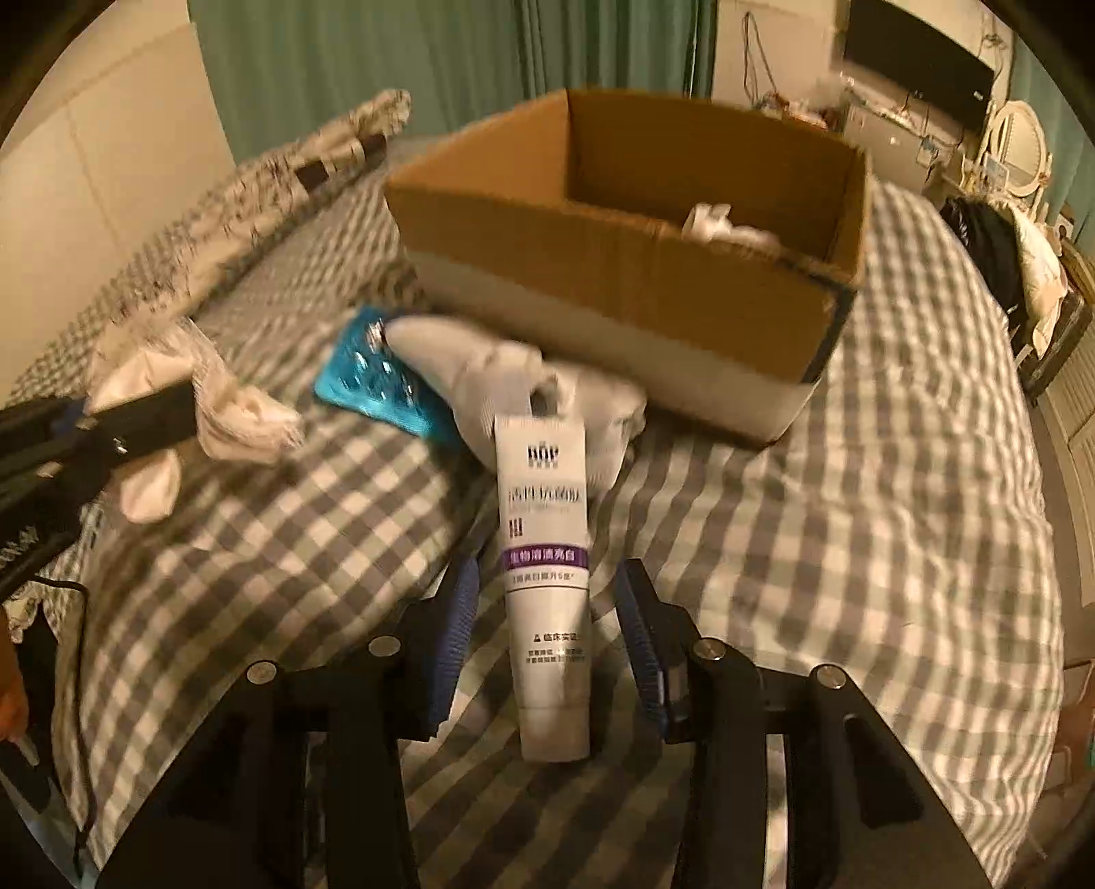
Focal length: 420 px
Measure the straight-line distance from the blue tissue pack near (x=363, y=377) to the white tube near (x=541, y=455).
Answer: Going straight from the blue tissue pack near (x=363, y=377) to the white tube near (x=541, y=455) covers 11.2 centimeters.
I'm about to grab the white tube. How wide is it?
Answer: A grasp on the white tube requires a jaw opening of about 2.4 centimeters.
